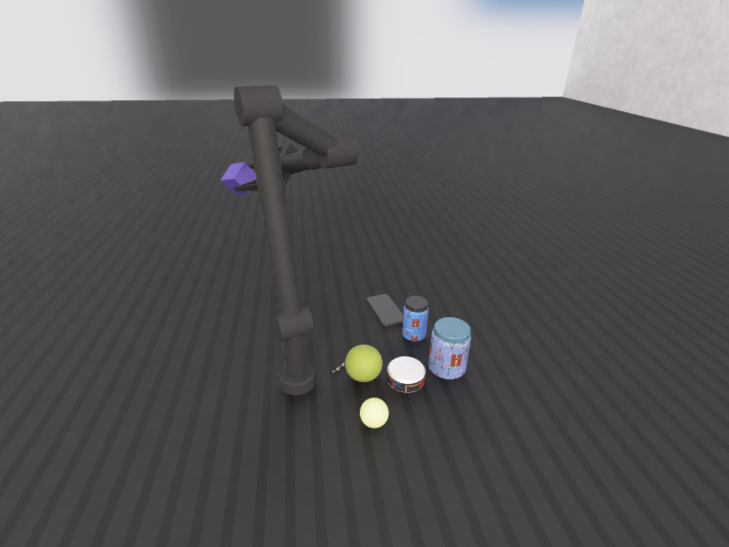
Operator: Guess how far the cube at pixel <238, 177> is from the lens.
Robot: From where the picture was taken, the cube at pixel <238, 177> is about 96.1 centimetres away.
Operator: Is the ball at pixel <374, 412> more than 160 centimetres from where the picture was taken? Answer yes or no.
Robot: No.
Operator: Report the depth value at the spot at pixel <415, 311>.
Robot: The spot at pixel <415, 311> has a depth from the camera of 101.9 centimetres.
